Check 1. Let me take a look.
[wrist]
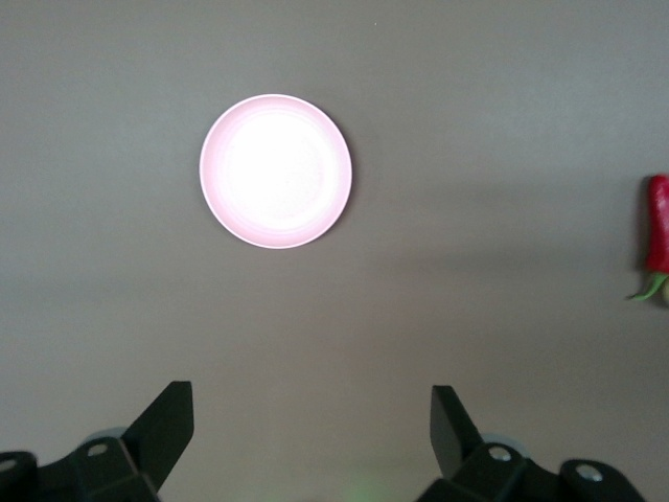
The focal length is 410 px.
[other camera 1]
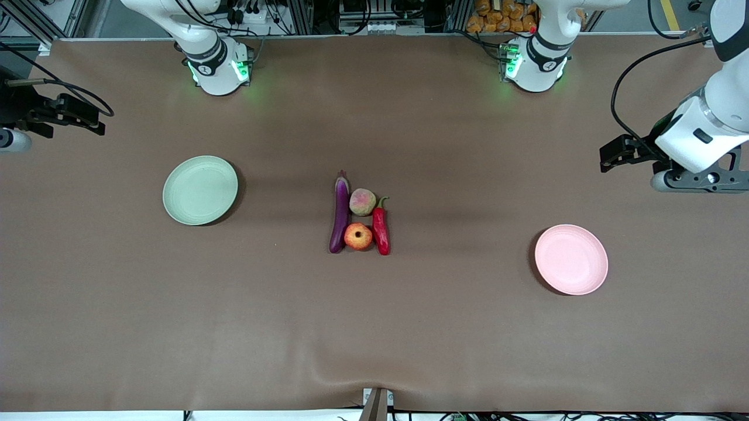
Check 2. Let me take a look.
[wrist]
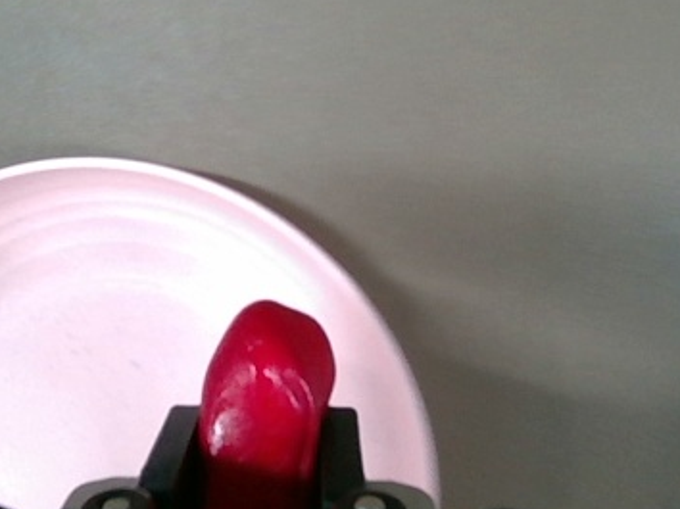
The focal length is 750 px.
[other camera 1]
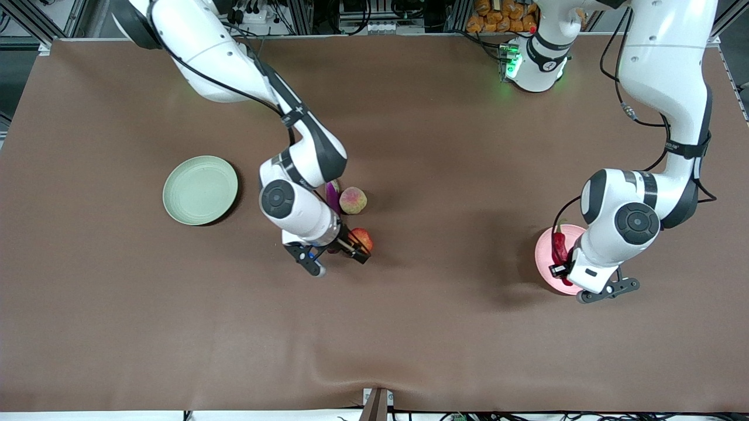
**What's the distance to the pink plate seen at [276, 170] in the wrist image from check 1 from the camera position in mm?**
546

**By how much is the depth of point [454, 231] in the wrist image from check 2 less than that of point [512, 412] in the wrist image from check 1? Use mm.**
394

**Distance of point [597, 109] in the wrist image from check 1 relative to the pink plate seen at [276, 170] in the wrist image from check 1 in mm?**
431

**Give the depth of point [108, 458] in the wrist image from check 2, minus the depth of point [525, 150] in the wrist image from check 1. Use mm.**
-297

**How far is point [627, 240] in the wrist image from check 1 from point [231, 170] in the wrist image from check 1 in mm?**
560

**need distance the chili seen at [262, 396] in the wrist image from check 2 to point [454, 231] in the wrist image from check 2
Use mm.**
112

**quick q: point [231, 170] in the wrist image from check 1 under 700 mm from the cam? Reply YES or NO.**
YES

